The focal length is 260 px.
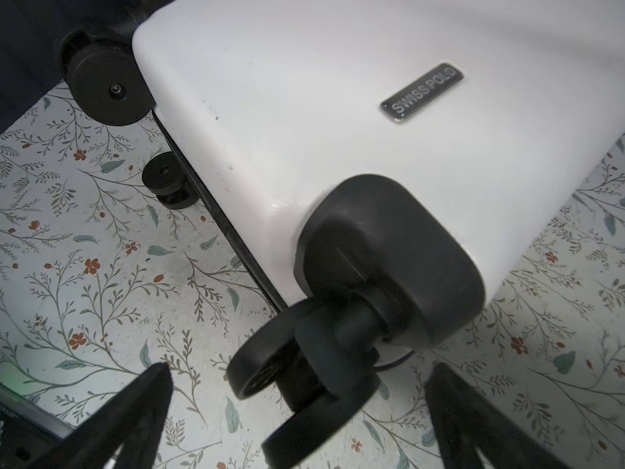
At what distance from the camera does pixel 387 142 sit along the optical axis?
126 millimetres

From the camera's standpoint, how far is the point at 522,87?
0.144 metres

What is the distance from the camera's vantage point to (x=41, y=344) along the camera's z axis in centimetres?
26.8

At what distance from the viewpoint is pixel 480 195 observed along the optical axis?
118 millimetres

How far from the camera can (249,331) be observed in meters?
0.293

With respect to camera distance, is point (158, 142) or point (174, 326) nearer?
point (174, 326)

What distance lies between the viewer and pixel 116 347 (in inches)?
10.81

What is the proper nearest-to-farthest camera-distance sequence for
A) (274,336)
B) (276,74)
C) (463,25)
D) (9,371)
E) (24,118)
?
(274,336)
(276,74)
(463,25)
(9,371)
(24,118)

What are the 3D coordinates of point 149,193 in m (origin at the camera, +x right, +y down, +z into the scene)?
(-0.220, -0.052, 0.343)

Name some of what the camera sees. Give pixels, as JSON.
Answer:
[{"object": "spinner wheel", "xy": [304, 366]}]

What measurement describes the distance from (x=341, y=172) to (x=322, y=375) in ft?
0.255

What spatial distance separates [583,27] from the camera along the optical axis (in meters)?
0.170

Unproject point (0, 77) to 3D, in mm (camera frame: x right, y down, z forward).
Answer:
(-476, -225, 371)

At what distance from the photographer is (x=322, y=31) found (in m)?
0.158

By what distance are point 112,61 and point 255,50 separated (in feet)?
0.354

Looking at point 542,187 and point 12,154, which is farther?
point 12,154

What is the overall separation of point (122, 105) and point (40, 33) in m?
0.420

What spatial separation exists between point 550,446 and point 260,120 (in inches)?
15.50
